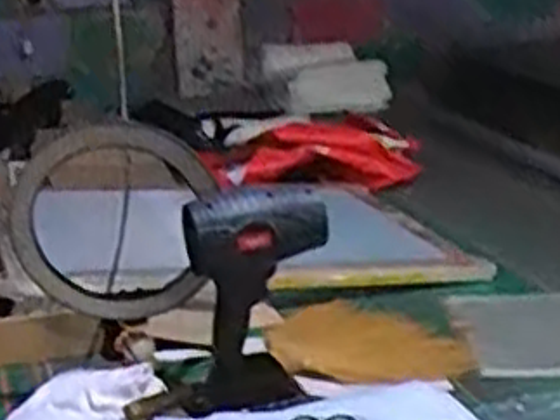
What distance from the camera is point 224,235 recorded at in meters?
1.22

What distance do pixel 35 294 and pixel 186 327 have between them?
28.2 cm

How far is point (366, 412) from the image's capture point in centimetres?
113.6

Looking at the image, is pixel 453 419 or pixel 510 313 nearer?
pixel 453 419

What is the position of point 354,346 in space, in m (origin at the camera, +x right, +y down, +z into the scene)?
(0.104, 0.190, 1.489)

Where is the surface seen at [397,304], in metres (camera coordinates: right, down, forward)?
(0.185, 0.149, 1.688)

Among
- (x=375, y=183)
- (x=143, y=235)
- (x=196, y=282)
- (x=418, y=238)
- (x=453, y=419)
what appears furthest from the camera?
(x=375, y=183)

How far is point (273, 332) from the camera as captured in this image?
1.60 meters

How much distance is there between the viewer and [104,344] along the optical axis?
1474mm

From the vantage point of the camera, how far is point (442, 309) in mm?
1676

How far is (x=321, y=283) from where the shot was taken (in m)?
1.67

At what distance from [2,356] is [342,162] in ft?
3.77

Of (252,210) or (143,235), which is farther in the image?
(143,235)

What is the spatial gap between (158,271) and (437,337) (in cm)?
41.6

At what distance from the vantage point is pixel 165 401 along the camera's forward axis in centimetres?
129.9

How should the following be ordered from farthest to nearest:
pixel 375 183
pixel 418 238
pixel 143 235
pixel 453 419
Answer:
pixel 375 183
pixel 418 238
pixel 143 235
pixel 453 419

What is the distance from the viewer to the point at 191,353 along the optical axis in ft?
4.75

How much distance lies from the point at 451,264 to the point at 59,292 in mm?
710

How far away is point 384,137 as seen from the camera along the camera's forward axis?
255.1 centimetres

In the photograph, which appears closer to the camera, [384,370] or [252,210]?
[252,210]

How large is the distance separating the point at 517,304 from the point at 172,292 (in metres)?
0.54

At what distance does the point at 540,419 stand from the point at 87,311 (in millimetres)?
647

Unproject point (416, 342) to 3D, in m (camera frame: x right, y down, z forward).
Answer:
(0.193, 0.187, 1.508)
